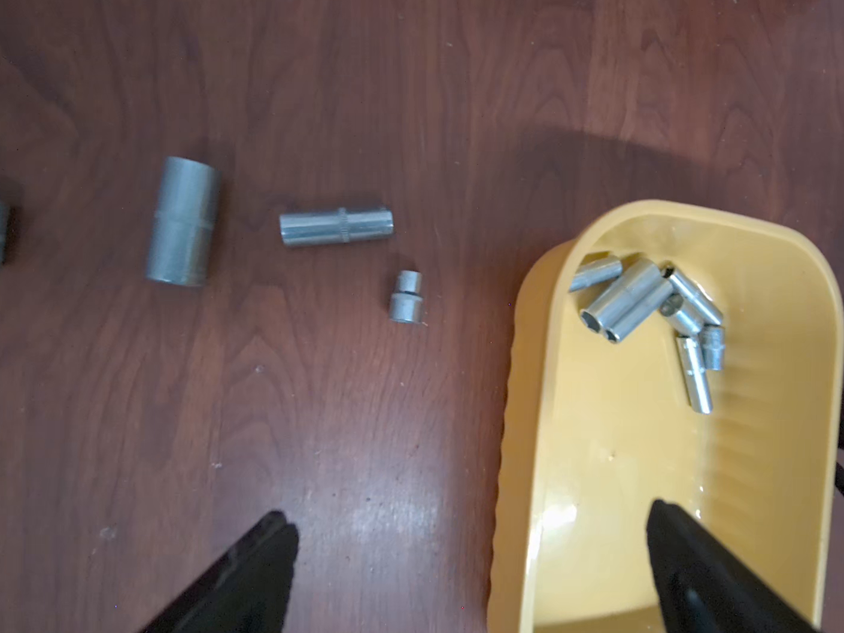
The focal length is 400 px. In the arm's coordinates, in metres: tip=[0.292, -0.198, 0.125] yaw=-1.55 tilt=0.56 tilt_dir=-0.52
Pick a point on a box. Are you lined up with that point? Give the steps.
Box: at (677, 485)
Going straight down, the gripper lands at: (409, 398)
Offset right in the picture ≈ 0.165 m
Offset up in the picture ≈ -0.062 m
Picture right, in the arm's axes = (cos(yaw), sin(yaw)) = (cos(-1.55), sin(-1.55)) = (0.021, -1.000)
Picture up, in the arm's axes = (-sin(yaw), cos(yaw)) = (1.000, 0.021)
Move = offset right × picture right + offset up × picture up = 0.165 × (0.021, -1.000) + (-0.062) × (1.000, 0.021) = (-0.059, -0.166) m
New position = tip + move = (0.292, -0.198) + (-0.059, -0.166) = (0.233, -0.364) m
Distance to move = √((-0.059)² + (-0.166)²) = 0.176 m
Lined up (within 0.02 m)? 0.176 ≥ 0.02, so no
